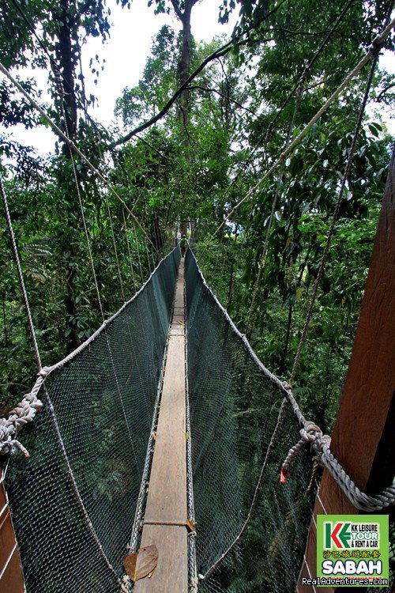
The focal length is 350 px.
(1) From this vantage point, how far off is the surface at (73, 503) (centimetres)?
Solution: ~135.4 centimetres
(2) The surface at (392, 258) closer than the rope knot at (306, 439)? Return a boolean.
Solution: true
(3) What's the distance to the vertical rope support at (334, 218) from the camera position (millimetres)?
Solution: ~1190 millimetres
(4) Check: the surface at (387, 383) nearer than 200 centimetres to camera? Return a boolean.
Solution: true
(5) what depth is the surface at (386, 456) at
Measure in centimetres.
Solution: ~75.3 centimetres
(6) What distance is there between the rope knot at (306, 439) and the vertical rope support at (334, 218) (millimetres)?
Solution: ~723 millimetres
